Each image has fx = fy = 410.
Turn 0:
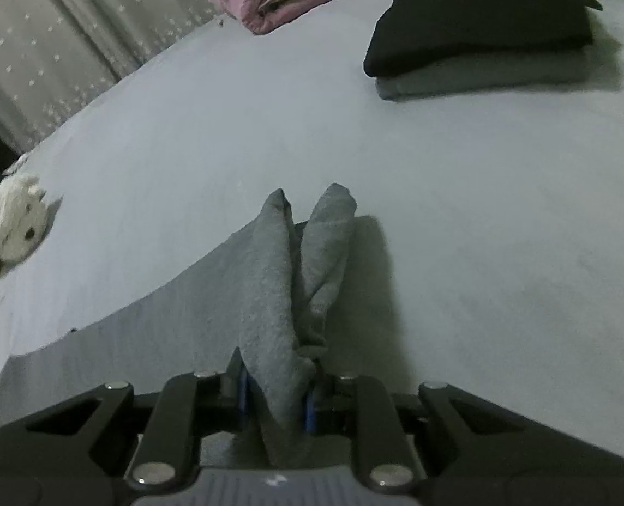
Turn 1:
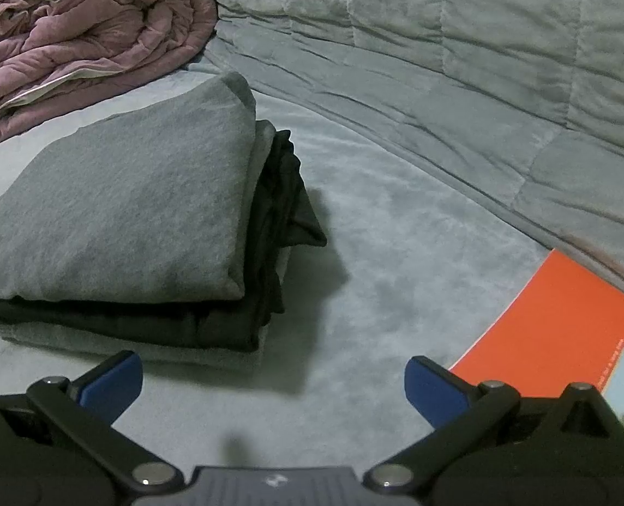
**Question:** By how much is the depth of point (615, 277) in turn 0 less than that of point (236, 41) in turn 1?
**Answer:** 45.4 centimetres

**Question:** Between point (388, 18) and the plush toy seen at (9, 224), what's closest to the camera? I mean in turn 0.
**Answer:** point (388, 18)

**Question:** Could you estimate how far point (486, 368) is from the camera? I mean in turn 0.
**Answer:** about 16.7 centimetres

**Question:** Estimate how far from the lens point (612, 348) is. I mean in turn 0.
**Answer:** about 14.2 centimetres

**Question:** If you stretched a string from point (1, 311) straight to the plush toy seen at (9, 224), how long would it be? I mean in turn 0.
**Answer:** about 14.5 centimetres

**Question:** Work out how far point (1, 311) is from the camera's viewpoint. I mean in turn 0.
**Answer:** about 44.9 centimetres

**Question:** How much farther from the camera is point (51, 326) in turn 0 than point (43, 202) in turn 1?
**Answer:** 14.7 centimetres

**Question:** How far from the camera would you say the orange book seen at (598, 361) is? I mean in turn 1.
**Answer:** about 18.7 centimetres

